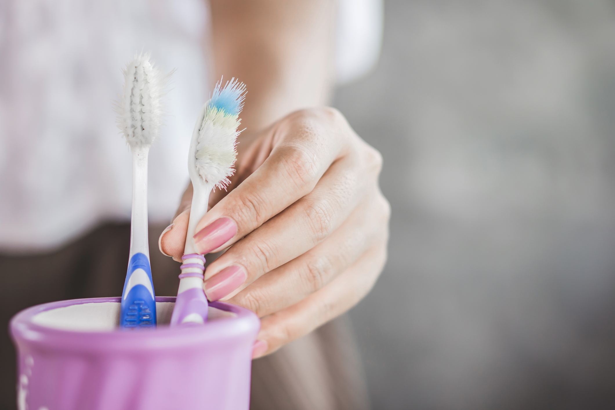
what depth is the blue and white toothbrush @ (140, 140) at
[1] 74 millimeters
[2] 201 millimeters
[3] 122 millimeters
[2] 201 millimeters
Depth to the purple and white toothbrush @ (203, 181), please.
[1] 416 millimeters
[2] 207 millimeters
[2] 207 millimeters
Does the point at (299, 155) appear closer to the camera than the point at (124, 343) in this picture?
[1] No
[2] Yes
[1] No
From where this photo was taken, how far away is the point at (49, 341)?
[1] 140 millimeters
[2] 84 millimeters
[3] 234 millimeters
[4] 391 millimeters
[1] 140 millimeters
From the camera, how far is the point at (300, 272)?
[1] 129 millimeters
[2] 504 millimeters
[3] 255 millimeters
[3] 255 millimeters
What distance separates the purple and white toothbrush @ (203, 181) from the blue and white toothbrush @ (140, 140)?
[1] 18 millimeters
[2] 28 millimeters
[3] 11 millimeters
[2] 28 millimeters
